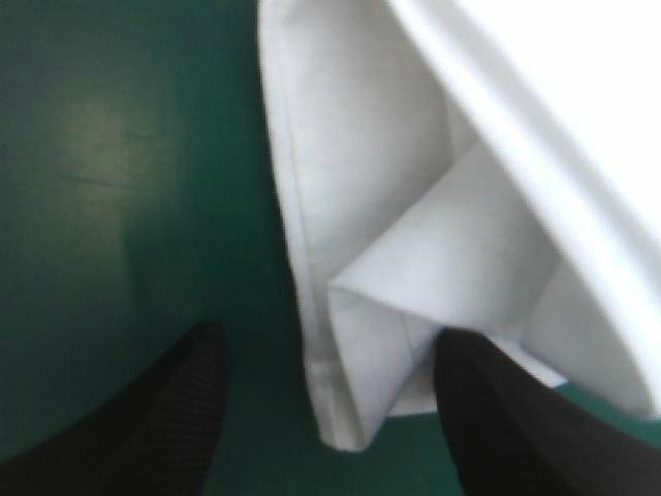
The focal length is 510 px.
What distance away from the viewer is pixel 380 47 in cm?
10.3

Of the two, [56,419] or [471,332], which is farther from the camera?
[56,419]

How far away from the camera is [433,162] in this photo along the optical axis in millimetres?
111

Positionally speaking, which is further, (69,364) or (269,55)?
(69,364)

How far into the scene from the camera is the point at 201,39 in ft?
0.340

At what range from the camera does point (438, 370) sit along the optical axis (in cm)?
11.6

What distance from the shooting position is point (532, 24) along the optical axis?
9.9 cm

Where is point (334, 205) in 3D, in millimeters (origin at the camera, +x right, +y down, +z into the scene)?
(2, -4, 114)

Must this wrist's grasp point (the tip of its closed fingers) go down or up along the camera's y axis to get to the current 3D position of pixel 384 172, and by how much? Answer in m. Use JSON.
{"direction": "up", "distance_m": 0.043}

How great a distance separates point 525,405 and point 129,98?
9.4 centimetres

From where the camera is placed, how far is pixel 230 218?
11.7 cm

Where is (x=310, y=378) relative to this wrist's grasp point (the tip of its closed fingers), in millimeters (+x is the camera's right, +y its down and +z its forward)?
(-5, 7, 5)

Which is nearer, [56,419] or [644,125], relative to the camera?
[644,125]

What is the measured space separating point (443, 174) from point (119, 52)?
0.237 feet

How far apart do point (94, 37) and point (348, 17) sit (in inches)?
2.01

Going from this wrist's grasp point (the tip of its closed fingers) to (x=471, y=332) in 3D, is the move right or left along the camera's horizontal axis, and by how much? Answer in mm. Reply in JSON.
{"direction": "right", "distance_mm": 28}

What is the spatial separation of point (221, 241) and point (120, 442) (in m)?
0.054

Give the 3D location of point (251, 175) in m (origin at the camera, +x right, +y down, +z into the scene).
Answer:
(-0.017, -0.011, 0.113)

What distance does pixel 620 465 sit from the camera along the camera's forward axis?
6.3cm

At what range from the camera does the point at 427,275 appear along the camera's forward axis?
0.113 meters

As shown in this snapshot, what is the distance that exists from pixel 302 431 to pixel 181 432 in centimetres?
5.5

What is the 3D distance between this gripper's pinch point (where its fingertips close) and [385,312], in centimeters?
1.7

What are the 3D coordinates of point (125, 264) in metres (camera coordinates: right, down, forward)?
(-0.047, 0.010, 0.121)

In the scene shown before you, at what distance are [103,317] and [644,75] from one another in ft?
0.429

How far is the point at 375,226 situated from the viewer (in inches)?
4.57
